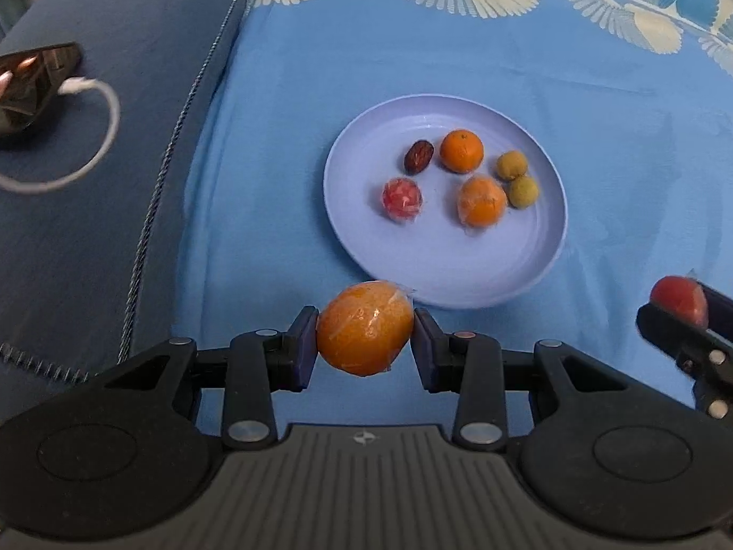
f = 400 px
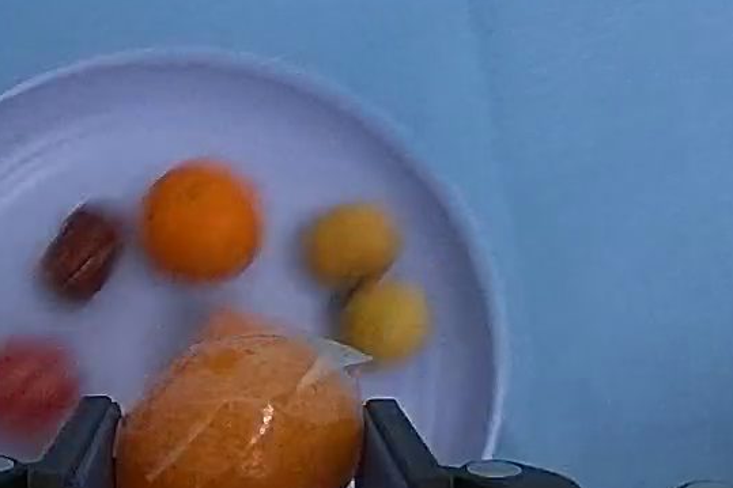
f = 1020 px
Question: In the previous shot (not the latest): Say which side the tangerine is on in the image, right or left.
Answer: right

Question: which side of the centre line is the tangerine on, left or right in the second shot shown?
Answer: left

